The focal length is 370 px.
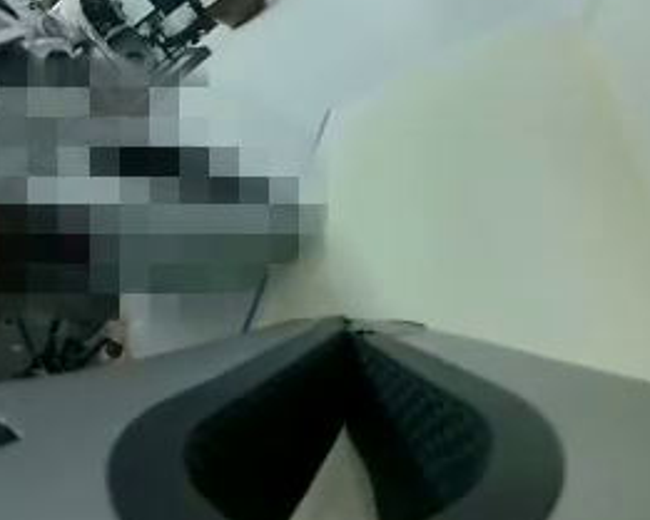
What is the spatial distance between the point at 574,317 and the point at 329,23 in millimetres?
311

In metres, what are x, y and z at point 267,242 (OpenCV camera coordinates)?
(-0.022, -0.006, 0.145)

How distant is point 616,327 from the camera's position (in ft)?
0.278

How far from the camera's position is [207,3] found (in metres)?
0.447

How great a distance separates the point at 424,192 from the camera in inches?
5.50

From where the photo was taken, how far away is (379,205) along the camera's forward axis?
14.9 cm

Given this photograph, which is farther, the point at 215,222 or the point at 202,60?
the point at 202,60

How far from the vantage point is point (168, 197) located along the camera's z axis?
0.125 m

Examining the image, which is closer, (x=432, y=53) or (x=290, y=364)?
(x=290, y=364)

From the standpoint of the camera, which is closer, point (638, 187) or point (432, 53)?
point (638, 187)

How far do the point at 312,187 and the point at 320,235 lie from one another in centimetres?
3.0

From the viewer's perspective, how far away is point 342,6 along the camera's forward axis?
30.1cm

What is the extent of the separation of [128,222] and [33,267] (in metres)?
0.042

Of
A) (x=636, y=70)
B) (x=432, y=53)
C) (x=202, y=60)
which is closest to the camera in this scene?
(x=636, y=70)

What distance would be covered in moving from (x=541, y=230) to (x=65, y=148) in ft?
0.527

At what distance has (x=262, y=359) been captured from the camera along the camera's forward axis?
0.307 ft

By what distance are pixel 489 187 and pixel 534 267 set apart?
34 mm

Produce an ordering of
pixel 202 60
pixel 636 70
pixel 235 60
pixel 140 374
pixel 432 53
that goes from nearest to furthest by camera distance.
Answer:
pixel 140 374 < pixel 636 70 < pixel 432 53 < pixel 235 60 < pixel 202 60

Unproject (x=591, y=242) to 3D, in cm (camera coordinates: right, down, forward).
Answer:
(7.6, 0.0, 9.5)

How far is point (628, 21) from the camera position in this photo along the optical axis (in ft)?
0.367

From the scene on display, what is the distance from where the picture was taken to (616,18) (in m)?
0.117

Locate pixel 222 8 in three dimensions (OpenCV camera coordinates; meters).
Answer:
(-0.158, -0.355, 0.451)

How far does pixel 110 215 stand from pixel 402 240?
0.322 ft
